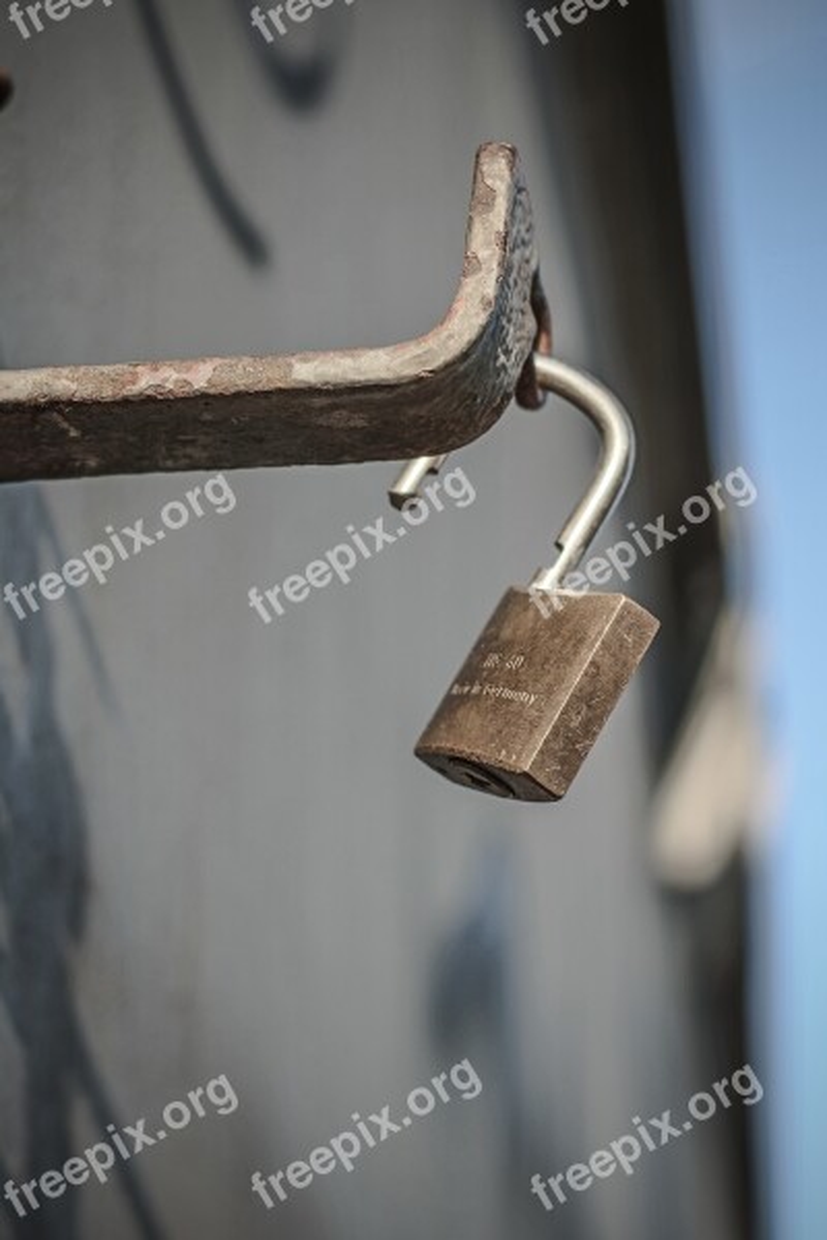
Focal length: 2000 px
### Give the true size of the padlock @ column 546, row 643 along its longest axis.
7 cm.

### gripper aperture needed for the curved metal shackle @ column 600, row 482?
3 cm.

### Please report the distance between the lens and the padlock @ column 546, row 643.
33 cm.

